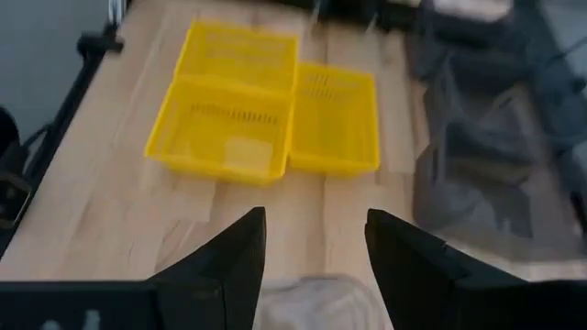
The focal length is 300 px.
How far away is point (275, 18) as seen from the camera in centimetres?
53.1

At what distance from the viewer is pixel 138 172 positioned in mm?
360

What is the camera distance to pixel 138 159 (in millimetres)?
368

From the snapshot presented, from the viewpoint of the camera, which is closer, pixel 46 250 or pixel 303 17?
pixel 46 250

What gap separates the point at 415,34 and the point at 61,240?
0.589 metres

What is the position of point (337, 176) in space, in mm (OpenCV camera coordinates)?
(63, 14, 405)

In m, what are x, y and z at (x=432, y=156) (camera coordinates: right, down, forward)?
(0.184, -0.013, 0.386)

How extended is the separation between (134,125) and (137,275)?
192mm

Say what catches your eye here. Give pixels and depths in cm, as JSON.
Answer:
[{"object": "yellow baskets", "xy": [334, 137], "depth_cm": 43.3}]

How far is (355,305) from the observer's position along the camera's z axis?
33.3cm

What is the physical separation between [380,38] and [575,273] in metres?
0.468

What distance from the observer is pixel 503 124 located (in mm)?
507

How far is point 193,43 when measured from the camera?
41.2 cm

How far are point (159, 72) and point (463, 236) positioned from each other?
0.474 metres

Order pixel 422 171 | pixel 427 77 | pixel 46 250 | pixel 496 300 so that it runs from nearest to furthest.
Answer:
pixel 496 300 → pixel 46 250 → pixel 422 171 → pixel 427 77

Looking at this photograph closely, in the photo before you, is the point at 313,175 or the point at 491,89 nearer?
the point at 313,175

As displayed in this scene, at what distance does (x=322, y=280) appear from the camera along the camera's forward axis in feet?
1.113

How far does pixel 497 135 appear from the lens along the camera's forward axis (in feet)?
1.230
